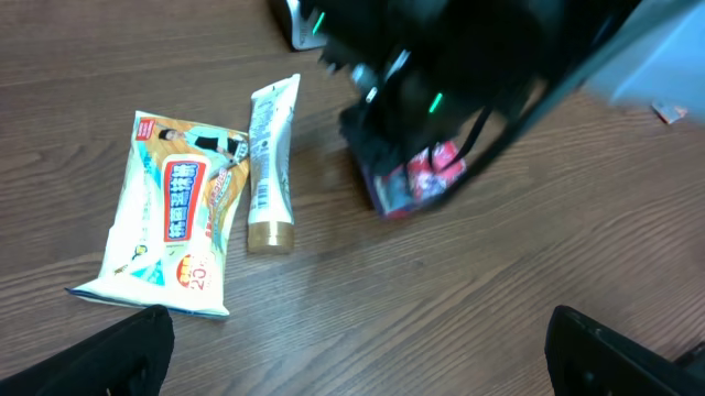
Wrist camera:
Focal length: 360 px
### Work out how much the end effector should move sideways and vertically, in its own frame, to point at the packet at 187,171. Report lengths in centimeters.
left 16.7 cm / down 6.1 cm

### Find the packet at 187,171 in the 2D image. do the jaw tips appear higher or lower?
lower

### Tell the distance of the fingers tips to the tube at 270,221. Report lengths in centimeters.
27.6 cm

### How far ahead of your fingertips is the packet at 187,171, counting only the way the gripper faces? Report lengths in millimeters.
265 mm

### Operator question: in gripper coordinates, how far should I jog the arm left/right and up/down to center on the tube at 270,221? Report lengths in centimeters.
left 8.3 cm / down 10.6 cm

